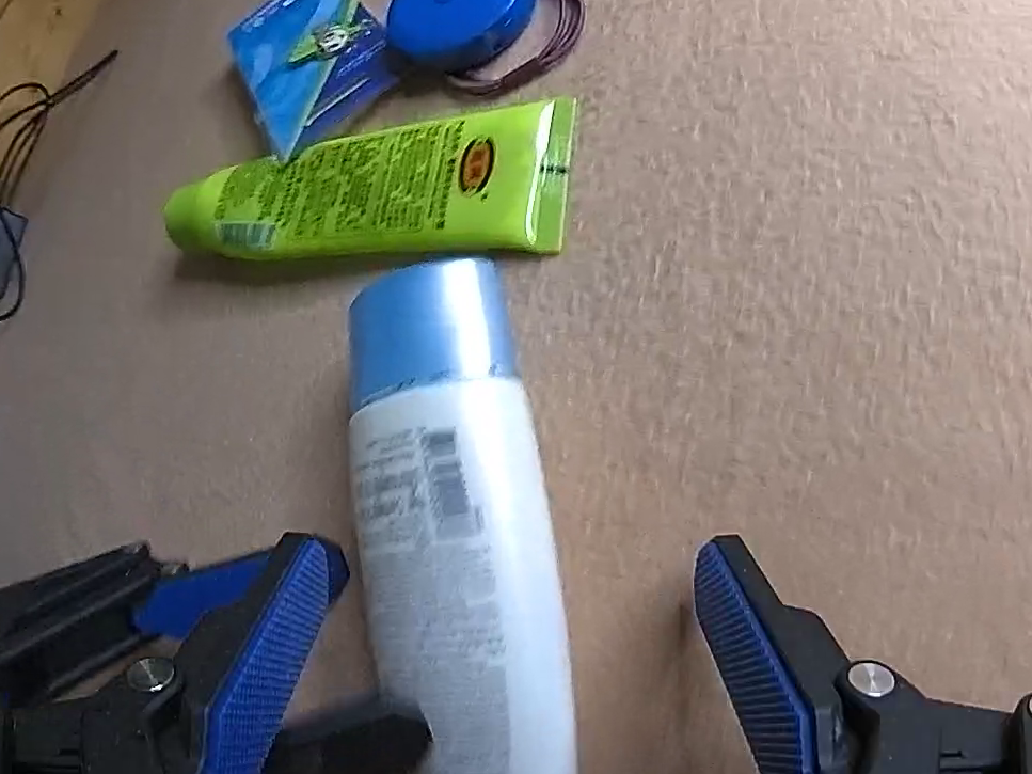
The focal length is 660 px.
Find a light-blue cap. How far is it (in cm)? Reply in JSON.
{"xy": [437, 322], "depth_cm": 14.0}
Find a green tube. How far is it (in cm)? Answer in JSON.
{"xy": [478, 178], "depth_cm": 17.0}
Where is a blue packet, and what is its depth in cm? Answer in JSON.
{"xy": [312, 58], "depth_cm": 21.9}
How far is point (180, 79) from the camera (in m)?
0.30
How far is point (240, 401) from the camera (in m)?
0.21
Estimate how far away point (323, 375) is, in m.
0.19
